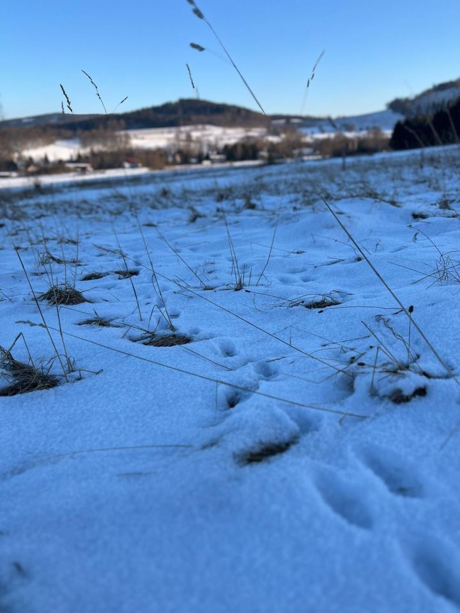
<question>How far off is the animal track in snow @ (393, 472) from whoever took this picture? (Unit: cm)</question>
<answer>I'd say 51.2 centimetres.</answer>
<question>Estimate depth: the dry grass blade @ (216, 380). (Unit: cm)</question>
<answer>I'd estimate 67.9 centimetres.</answer>
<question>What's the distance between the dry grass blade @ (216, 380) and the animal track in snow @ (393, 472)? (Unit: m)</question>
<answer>Straight line: 0.279 metres.</answer>
